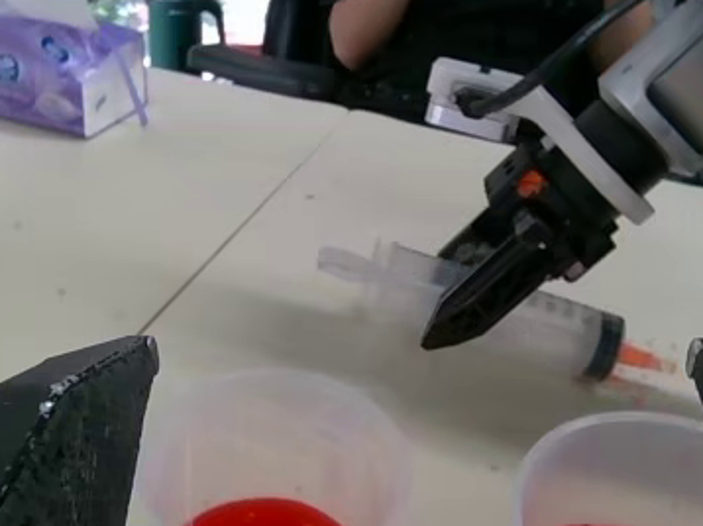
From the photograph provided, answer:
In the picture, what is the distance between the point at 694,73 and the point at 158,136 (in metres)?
0.406

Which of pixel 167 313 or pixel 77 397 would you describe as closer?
pixel 77 397

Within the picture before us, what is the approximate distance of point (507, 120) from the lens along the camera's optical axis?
359 mm

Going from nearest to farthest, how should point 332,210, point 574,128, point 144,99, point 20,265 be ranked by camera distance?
point 574,128, point 20,265, point 332,210, point 144,99

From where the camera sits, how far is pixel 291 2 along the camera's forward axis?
111.0cm

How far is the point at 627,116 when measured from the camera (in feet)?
1.116

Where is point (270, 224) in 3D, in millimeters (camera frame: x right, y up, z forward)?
(-53, 24, 505)

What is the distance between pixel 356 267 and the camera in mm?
416

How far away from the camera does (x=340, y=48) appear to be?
3.451 ft

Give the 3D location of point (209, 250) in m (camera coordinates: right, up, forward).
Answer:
(-0.086, 0.007, 0.467)

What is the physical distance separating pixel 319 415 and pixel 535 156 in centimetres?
17.5

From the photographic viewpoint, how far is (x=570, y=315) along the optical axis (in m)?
0.382

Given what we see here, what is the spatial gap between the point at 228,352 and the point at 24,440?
0.317 m

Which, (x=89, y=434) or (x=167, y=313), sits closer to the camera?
(x=89, y=434)

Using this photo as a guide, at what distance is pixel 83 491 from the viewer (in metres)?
0.075

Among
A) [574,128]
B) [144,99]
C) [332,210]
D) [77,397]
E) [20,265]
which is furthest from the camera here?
[144,99]

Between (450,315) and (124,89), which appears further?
(124,89)

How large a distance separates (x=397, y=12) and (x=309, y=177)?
519 mm

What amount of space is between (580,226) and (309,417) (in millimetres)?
168

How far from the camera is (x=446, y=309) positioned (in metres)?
0.366

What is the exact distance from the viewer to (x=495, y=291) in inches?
13.98

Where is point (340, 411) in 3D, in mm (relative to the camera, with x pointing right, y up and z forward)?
(-4, -46, 239)

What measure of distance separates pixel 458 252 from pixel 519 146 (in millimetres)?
60
